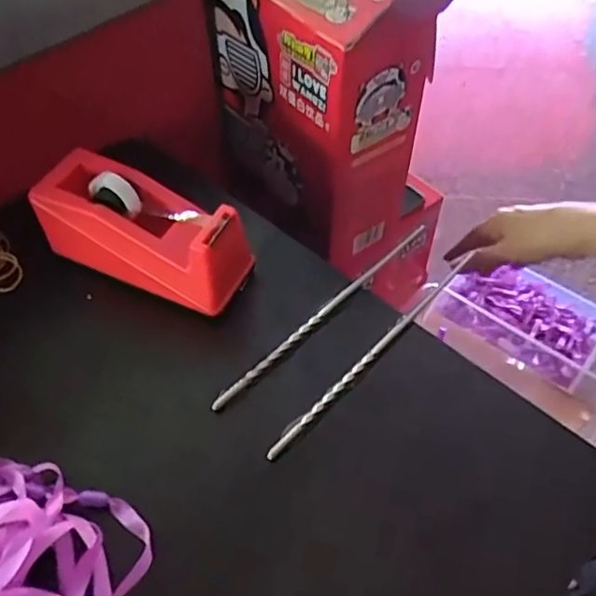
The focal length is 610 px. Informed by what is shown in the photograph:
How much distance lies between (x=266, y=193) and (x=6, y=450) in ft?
1.199

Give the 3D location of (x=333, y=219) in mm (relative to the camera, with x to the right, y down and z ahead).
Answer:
(38, -83, 641)

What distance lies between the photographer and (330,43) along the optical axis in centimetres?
47.5

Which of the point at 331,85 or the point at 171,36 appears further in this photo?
the point at 171,36

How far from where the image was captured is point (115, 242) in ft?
1.401

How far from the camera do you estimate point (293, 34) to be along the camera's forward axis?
1.675 ft

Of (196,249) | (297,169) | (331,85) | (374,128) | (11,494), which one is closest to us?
(11,494)

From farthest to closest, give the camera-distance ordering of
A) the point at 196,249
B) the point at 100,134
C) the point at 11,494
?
the point at 100,134 > the point at 196,249 > the point at 11,494

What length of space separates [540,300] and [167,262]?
1041mm

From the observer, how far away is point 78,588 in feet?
1.069

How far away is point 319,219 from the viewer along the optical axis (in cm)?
63.9

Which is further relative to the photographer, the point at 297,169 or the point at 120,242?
the point at 297,169

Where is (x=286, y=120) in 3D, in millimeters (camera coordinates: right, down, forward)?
(-11, -168, 572)

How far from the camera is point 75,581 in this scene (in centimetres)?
32.8

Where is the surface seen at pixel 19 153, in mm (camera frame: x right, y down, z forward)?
(-361, -187, 787)

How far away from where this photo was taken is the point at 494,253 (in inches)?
21.72

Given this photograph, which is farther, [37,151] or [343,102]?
[37,151]

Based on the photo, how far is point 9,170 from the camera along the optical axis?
794 mm

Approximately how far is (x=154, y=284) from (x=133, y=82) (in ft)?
1.203

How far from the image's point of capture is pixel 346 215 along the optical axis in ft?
2.094

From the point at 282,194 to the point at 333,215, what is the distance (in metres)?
0.062

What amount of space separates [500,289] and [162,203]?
0.983m

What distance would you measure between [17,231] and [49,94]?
334mm
